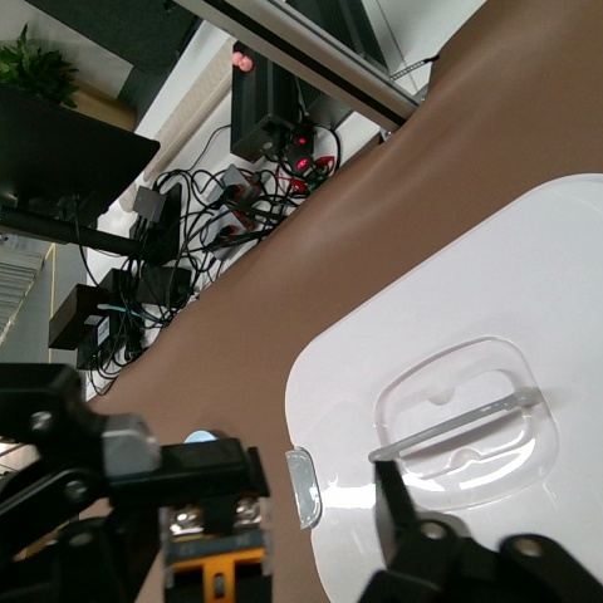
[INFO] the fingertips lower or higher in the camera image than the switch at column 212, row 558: higher
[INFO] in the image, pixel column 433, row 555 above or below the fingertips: below
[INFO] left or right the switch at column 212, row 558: left
